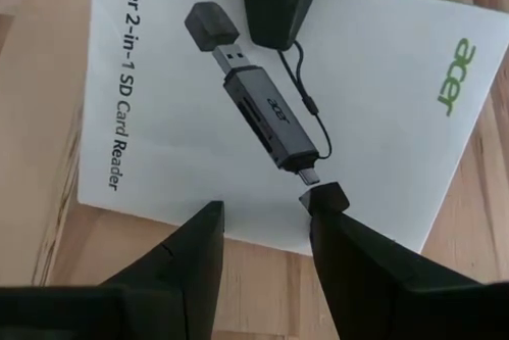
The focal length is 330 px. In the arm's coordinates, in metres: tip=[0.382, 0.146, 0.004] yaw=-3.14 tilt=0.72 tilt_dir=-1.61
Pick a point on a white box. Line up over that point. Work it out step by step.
White box: pixel (402, 47)
Where the gripper would land: (271, 213)
Gap right in the image ≈ 0.033 m
Gap up in the image ≈ 0.040 m
Image right, in the arm's axes = (cos(yaw), sin(yaw)) = (cos(-3.14), sin(-3.14)) = (-1.000, -0.002)
Image up, in the arm's axes = (-sin(yaw), cos(yaw)) = (0.002, -1.000)
Move = gap right * image right + gap up * image up = 0.033 * (-1.000, -0.002) + 0.040 * (0.002, -1.000) = (-0.033, -0.040) m
Target = tip + move = (0.382, 0.146) + (-0.033, -0.040) = (0.349, 0.106) m
Distance to move = sqrt((-0.033)^2 + (-0.040)^2) = 0.052 m
Lined up to begin with (within 0.02 m)? 0.052 >= 0.02, so no
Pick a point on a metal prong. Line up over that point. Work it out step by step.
Metal prong: pixel (307, 173)
Where the gripper would land: (271, 213)
Gap right in the image ≈ 0.010 m
Gap up in the image ≈ 0.010 m
Image right, in the arm's axes = (cos(yaw), sin(yaw)) = (cos(-3.14), sin(-3.14)) = (-1.000, -0.002)
Image up, in the arm's axes = (-sin(yaw), cos(yaw)) = (0.002, -1.000)
Move = gap right * image right + gap up * image up = 0.010 * (-1.000, -0.002) + 0.010 * (0.002, -1.000) = (-0.010, -0.010) m
Target = tip + move = (0.382, 0.146) + (-0.010, -0.010) = (0.372, 0.136) m
Distance to move = sqrt((-0.010)^2 + (-0.010)^2) = 0.014 m
Lined up to begin with (within 0.02 m)? 0.014 < 0.02, so yes
